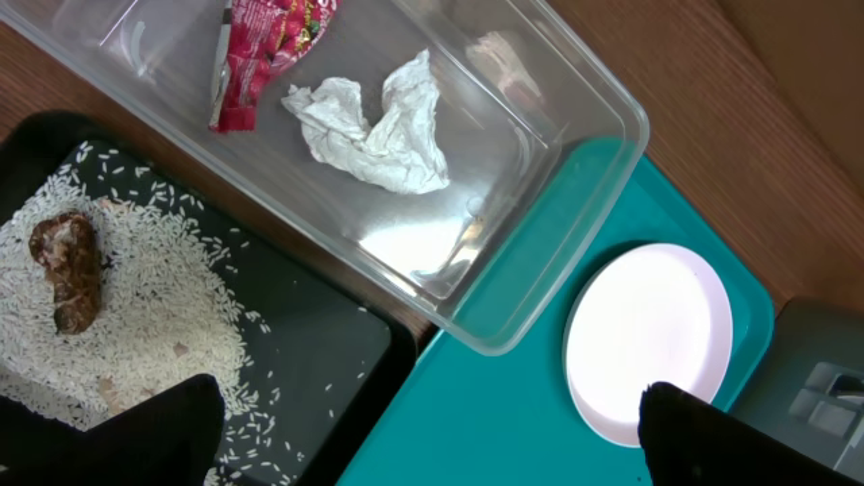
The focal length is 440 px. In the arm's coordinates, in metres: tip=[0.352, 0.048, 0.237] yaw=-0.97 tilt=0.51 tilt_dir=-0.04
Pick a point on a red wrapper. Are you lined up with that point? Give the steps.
Red wrapper: at (274, 29)
Going straight down, the gripper lands at: (329, 271)
Error right in the picture: about -0.036 m
Error up in the picture: about 0.159 m
Picture right, in the arm's axes = (cos(yaw), sin(yaw)) = (cos(-0.97), sin(-0.97)) = (0.565, -0.825)
Picture up, in the arm's axes = (-sin(yaw), cos(yaw)) = (0.825, 0.565)
Move = error right * picture right + error up * picture up = -0.036 * (0.565, -0.825) + 0.159 * (0.825, 0.565) = (0.111, 0.120) m
New position = tip + move = (0.352, 0.048) + (0.111, 0.120) = (0.463, 0.168) m
Distance to move = sqrt(0.111^2 + 0.120^2) = 0.163 m
Lined up (within 0.02 m)? 0.163 >= 0.02, so no
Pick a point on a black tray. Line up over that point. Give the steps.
Black tray: at (334, 342)
Going straight down, the gripper lands at: (329, 271)
Error right in the picture: about 0.003 m
Error up in the picture: about -0.054 m
Picture right, in the arm's axes = (cos(yaw), sin(yaw)) = (cos(-0.97), sin(-0.97)) = (0.565, -0.825)
Picture up, in the arm's axes = (-sin(yaw), cos(yaw)) = (0.825, 0.565)
Move = error right * picture right + error up * picture up = 0.003 * (0.565, -0.825) + (-0.054) * (0.825, 0.565) = (-0.043, -0.033) m
New position = tip + move = (0.352, 0.048) + (-0.043, -0.033) = (0.309, 0.015) m
Distance to move = sqrt((-0.043)^2 + (-0.033)^2) = 0.054 m
Lined up before the move (within 0.02 m)? 0.054 >= 0.02, so no
